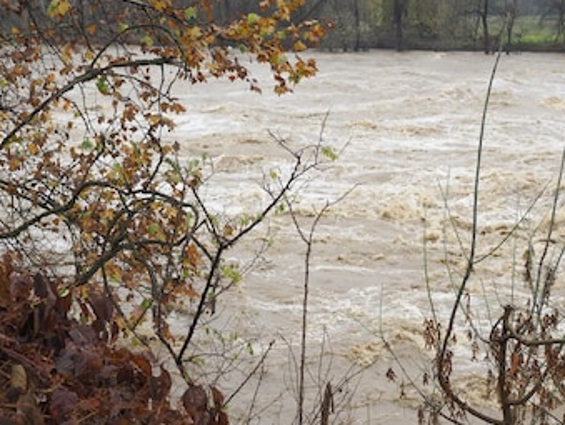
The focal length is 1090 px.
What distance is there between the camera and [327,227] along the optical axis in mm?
14979

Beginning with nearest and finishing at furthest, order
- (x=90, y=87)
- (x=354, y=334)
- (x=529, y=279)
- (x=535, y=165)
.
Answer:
1. (x=529, y=279)
2. (x=354, y=334)
3. (x=535, y=165)
4. (x=90, y=87)

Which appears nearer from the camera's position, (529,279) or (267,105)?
(529,279)

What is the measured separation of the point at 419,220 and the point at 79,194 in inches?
412

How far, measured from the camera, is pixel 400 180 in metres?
17.7

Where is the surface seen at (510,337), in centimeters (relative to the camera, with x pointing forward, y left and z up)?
(384, -80, -44)

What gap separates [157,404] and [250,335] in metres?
8.10

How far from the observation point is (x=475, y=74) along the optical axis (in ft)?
117

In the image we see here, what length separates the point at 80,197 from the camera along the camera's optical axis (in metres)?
5.77

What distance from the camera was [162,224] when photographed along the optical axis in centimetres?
556

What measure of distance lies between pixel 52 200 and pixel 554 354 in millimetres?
2656

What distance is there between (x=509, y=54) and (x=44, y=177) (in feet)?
128

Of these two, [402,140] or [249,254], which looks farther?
[402,140]

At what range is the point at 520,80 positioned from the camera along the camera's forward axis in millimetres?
31742

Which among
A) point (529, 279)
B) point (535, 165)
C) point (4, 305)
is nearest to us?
point (4, 305)

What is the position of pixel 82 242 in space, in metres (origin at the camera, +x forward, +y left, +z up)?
(5.80, 1.07, -0.16)

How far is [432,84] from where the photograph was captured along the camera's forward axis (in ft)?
105

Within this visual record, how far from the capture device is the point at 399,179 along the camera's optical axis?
17.8 meters

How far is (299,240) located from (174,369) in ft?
24.1

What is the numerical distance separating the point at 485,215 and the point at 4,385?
1382 cm

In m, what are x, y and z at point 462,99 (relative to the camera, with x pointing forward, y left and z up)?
(27.71, -4.56, 2.87)

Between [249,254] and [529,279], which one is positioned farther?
[249,254]

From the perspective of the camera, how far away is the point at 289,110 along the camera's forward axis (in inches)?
993
